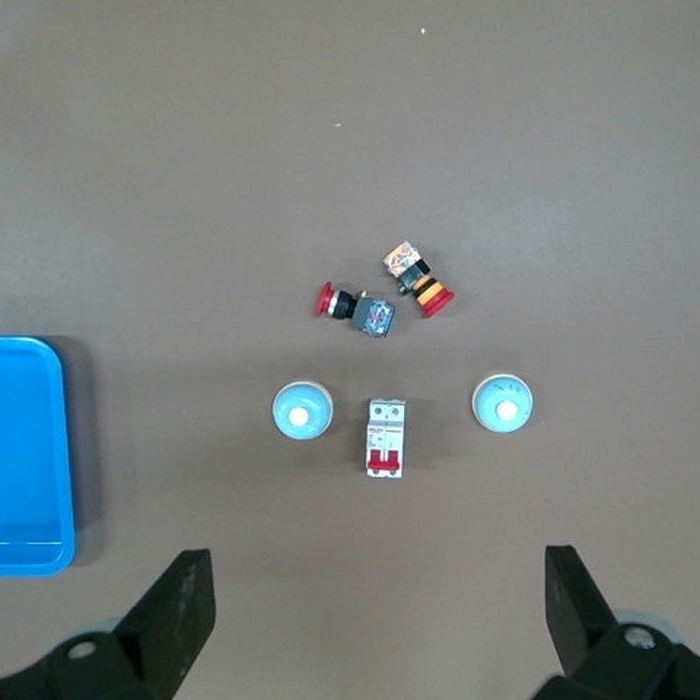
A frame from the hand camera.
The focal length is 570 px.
- What is the lateral distance, with direction, from the gripper tips to the glossy blue dome-shaped bell at (304,401)?
- 10.0 cm left
- If we only count the gripper's forward direction, how far is the glossy blue dome-shaped bell at (304,401) from the fingertips?
- 41.7 cm
